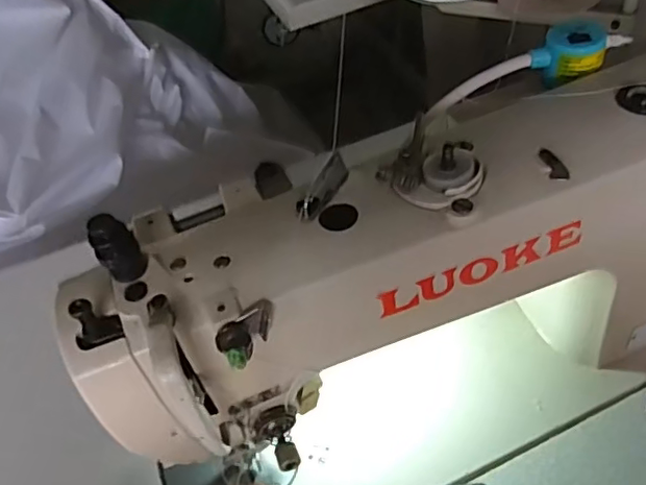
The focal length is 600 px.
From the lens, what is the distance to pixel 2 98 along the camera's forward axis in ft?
3.112

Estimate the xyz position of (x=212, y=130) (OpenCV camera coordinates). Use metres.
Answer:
(-0.204, -0.210, 1.214)

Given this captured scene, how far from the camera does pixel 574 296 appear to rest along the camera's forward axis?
436 mm

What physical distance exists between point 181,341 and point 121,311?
1.35 inches

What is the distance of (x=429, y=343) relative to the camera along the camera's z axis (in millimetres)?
502

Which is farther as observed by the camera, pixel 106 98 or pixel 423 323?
pixel 106 98

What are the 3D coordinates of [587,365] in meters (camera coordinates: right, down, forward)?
(0.221, 0.103, 0.472)

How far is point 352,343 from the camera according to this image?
33.5 centimetres

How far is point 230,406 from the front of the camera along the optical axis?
33.6 cm

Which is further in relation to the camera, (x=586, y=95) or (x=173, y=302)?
(x=586, y=95)

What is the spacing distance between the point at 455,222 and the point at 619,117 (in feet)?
0.409

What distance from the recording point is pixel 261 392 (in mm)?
343

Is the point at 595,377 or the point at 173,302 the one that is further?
the point at 595,377

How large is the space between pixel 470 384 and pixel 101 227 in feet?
1.025

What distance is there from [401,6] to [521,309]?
4.473 ft

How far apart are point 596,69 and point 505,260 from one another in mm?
164

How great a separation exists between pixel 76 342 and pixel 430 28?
1.159m

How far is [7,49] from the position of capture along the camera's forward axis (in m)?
0.971

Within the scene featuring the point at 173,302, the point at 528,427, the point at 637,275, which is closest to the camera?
the point at 173,302

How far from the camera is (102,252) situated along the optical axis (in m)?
0.308

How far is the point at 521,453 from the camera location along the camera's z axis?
0.442 metres

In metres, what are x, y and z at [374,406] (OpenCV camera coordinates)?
(0.044, 0.134, 0.484)

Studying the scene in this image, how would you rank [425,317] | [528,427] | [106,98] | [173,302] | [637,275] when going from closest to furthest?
[173,302] < [425,317] < [637,275] < [528,427] < [106,98]
